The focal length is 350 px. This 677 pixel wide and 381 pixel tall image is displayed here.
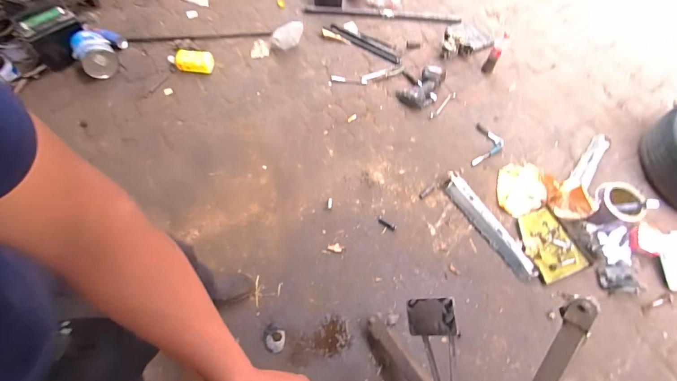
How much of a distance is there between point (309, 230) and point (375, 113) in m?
0.671

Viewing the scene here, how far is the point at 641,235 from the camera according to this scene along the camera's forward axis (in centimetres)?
130.5

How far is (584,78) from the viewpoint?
1718 millimetres

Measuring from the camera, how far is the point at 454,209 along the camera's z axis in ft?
4.619

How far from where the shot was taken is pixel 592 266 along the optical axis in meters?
1.268

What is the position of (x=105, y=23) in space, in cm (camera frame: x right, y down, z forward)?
(-133.7, -95.9, 201.8)

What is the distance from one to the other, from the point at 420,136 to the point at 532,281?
2.426 ft

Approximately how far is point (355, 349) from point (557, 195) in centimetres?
94.4

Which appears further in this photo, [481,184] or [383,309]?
[481,184]

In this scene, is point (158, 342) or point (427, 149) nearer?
point (158, 342)

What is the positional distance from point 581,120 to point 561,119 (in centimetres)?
8.6

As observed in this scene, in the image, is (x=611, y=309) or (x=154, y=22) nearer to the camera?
(x=611, y=309)

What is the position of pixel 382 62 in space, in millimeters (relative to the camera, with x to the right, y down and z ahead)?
(228, -669, 1840)

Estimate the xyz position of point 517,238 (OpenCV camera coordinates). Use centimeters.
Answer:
(68.6, 18.5, 135.2)

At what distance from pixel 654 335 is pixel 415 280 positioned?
796mm

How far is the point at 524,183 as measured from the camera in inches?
56.27

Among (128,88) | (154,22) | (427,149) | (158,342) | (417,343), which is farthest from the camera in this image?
(154,22)

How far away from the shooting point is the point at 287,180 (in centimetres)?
152.6

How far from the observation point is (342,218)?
1.425 meters

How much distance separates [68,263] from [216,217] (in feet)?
3.707

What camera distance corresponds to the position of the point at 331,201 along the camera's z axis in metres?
1.467

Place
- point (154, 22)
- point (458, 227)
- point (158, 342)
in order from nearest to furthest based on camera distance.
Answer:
point (158, 342)
point (458, 227)
point (154, 22)

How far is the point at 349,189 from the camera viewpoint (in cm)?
149.1
